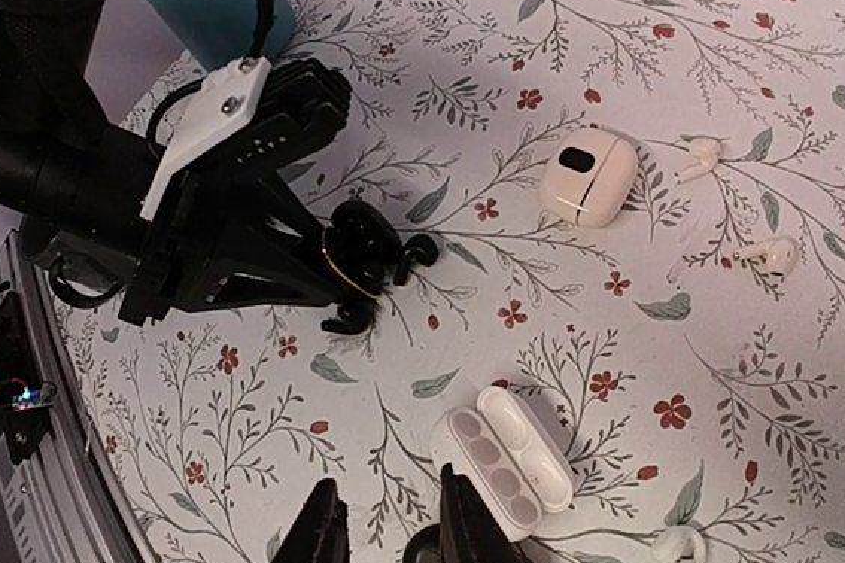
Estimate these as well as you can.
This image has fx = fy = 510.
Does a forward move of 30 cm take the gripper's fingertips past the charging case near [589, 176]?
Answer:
Yes.
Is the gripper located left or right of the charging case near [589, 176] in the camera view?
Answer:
left
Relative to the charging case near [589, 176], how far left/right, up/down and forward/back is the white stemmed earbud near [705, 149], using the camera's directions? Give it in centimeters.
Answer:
6.6 to the right, 1.6 up, 0.9 back
